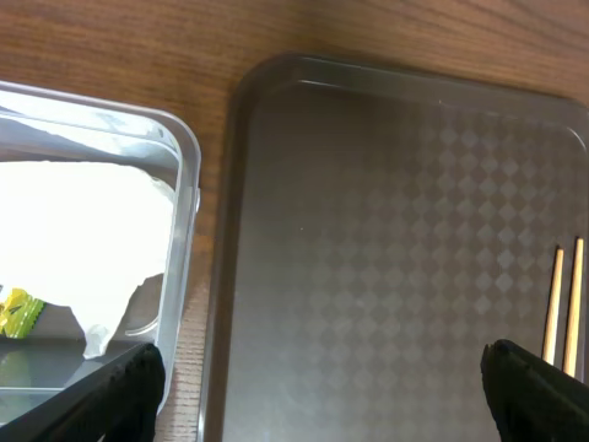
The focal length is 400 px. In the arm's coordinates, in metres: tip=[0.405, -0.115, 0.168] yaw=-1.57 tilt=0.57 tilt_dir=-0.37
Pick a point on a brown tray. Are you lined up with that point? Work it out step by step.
Brown tray: pixel (417, 179)
Where the gripper would land: (263, 291)
Offset right in the image ≈ 0.109 m
Offset up in the image ≈ 0.079 m
Image right, in the arm's axes = (cos(yaw), sin(yaw)) = (cos(-1.57), sin(-1.57)) = (0.001, -1.000)
Image up, in the arm's axes = (-sin(yaw), cos(yaw)) = (1.000, 0.001)
Move = offset right × image right + offset up × image up = 0.109 × (0.001, -1.000) + 0.079 × (1.000, 0.001) = (0.079, -0.109) m
Target = tip + move = (0.405, -0.115) + (0.079, -0.109) = (0.484, -0.224) m
Distance to move = √(0.079² + (-0.109)²) = 0.135 m
Lined up (within 0.02 m)? 0.135 ≥ 0.02, so no
